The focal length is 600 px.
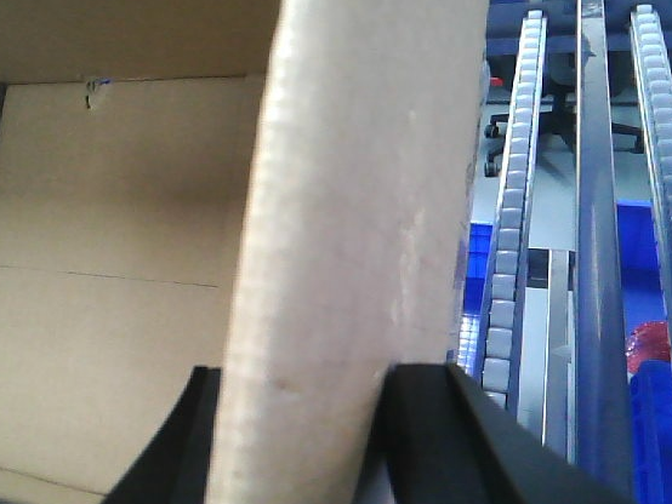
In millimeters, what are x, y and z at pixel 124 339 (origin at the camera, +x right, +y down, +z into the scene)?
(-128, 53, 365)

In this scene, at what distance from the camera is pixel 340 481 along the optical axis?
88 millimetres

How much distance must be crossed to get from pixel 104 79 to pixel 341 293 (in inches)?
14.57

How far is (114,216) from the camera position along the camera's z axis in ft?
1.26

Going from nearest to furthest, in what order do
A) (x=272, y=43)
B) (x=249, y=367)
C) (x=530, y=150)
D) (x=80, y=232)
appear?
(x=249, y=367) < (x=272, y=43) < (x=80, y=232) < (x=530, y=150)

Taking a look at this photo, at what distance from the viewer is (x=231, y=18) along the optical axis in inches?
11.64

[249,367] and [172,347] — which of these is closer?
[249,367]

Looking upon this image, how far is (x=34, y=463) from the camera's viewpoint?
1.219 ft

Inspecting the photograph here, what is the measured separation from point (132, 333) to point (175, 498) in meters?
0.31

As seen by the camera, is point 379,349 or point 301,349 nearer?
point 301,349

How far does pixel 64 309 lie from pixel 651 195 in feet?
2.03

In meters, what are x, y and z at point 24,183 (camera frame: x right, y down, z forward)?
(-0.213, -0.047, 0.410)

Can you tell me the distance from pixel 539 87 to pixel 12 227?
709 mm

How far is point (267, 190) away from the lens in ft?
0.24

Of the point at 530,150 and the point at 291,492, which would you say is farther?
the point at 530,150

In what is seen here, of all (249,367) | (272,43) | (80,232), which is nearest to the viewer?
(249,367)

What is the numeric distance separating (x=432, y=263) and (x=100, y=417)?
283mm

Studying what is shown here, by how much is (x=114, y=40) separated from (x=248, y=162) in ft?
0.33

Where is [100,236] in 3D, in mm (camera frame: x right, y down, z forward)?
(-151, -10, 385)

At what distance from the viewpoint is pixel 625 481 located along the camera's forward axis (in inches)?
18.17

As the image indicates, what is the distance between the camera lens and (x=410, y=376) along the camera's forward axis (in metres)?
0.11

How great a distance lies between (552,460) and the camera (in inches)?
3.26

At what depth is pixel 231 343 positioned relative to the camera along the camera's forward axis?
71mm
